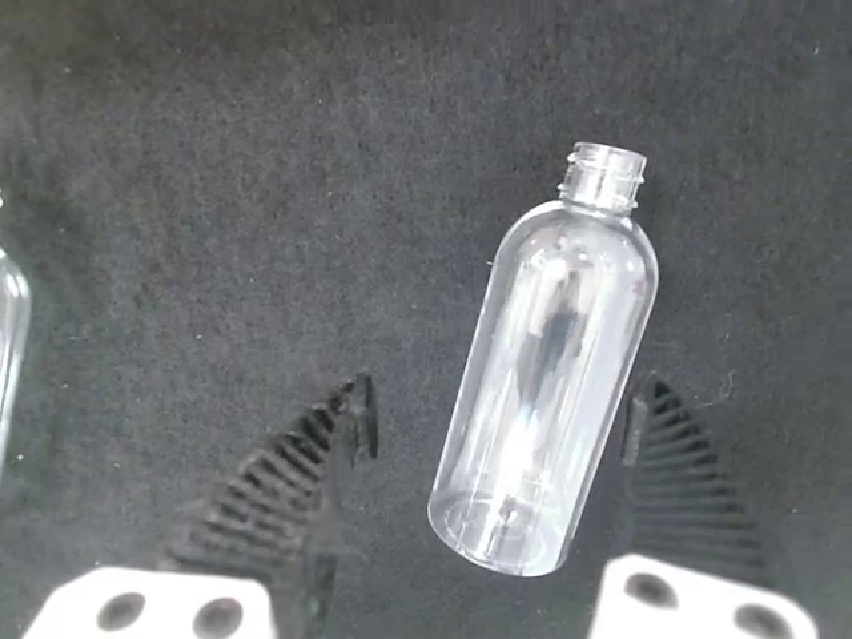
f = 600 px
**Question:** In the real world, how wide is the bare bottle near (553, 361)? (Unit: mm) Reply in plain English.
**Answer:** To fit around the bare bottle near (553, 361), the fingers should spread 40 mm.

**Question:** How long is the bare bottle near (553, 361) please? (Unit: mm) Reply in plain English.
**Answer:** In real life, the bare bottle near (553, 361) is about 107 mm long.

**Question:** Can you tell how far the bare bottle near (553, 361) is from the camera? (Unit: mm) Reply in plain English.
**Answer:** Measured from the camera, the bare bottle near (553, 361) is 146 mm away.

